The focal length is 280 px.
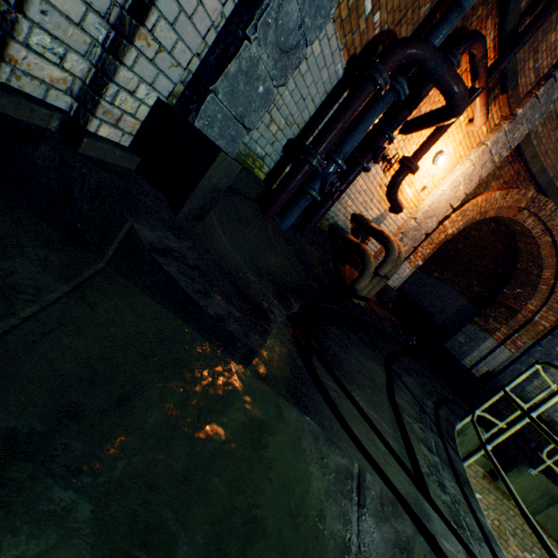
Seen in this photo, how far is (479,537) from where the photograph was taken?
1674 mm

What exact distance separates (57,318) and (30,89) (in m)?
1.04

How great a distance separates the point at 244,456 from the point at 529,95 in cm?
781

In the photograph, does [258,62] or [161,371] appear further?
[258,62]

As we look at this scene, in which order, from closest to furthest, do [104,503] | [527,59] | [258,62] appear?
[104,503] → [258,62] → [527,59]

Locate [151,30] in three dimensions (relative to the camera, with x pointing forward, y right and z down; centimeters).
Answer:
(129, -59, -115)

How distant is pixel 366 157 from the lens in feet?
13.3

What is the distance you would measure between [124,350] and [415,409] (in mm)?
2840

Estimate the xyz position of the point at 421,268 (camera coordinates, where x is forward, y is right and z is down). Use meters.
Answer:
(13.38, 6.83, -0.52)

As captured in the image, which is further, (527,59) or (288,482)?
(527,59)

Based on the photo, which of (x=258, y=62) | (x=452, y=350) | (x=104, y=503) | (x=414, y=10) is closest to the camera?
(x=104, y=503)

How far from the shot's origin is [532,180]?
21.5 ft

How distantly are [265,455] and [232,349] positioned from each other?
476mm

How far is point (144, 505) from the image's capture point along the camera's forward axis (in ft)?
2.50

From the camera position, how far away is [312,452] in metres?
1.30

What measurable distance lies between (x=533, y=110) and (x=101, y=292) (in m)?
7.93

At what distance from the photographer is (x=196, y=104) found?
1811 millimetres

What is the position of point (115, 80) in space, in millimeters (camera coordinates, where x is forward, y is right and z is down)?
(1329, -779, -945)

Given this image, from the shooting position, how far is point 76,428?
0.78 metres

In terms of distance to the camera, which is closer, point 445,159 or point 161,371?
point 161,371

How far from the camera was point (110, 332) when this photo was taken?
1.08 meters

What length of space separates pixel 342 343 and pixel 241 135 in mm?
2171

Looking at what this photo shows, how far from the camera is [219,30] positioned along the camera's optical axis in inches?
67.7
